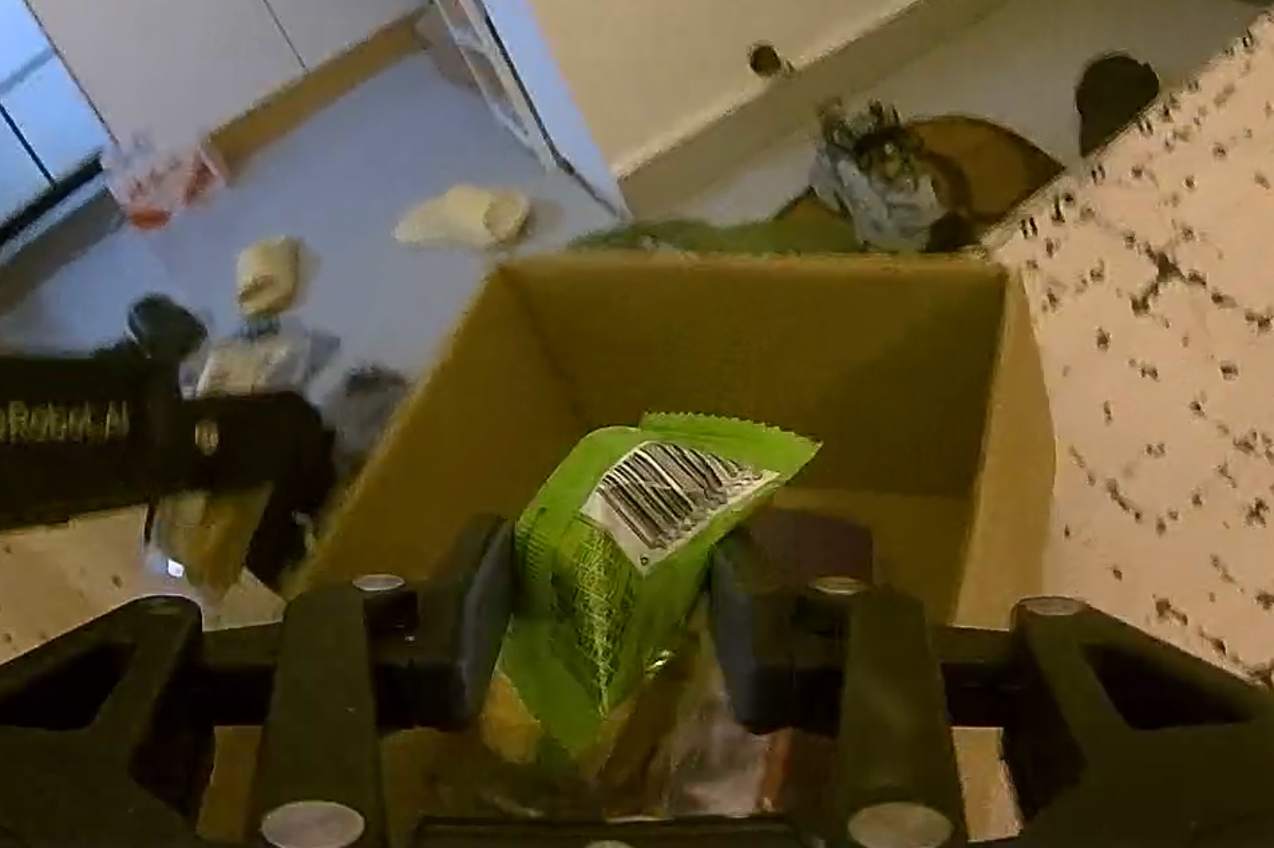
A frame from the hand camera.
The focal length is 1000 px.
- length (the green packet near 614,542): 46 mm
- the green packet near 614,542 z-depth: 121 mm
